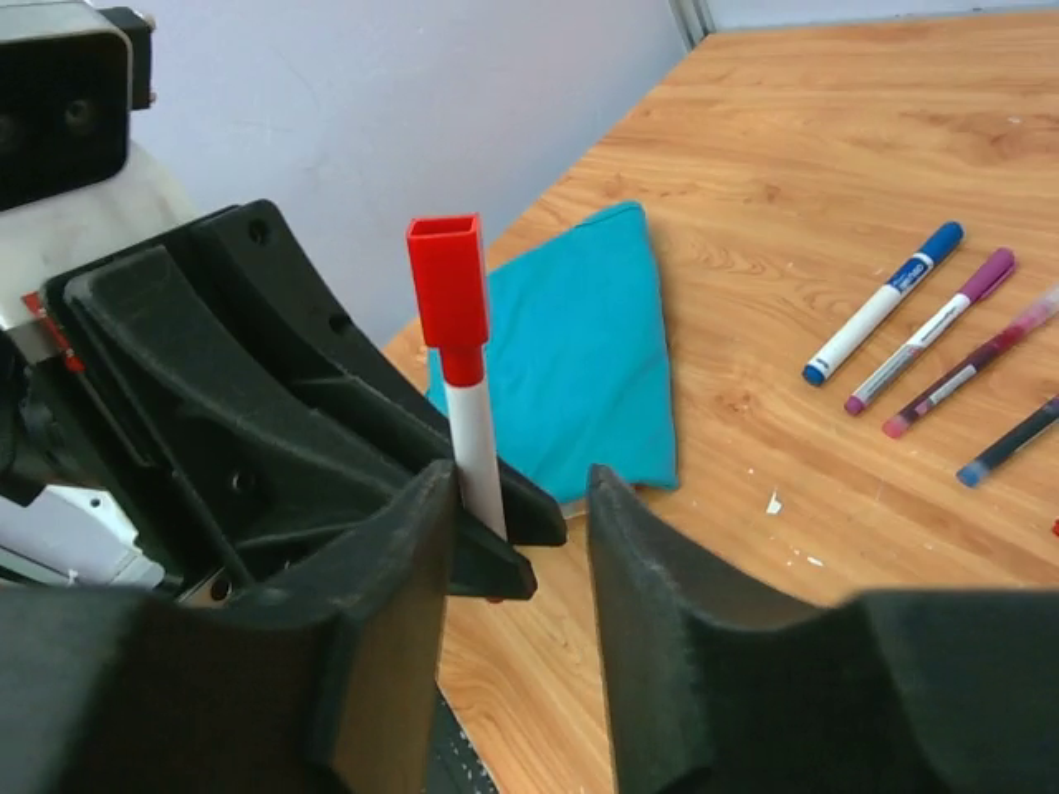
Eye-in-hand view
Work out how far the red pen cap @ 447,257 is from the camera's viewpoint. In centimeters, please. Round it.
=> 11 cm.
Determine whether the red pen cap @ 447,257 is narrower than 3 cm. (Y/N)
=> Y.
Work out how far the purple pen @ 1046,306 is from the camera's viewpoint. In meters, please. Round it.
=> 0.36 m.
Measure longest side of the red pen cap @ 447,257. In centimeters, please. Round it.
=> 3 cm.
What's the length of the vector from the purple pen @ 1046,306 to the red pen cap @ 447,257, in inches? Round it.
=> 15 in.
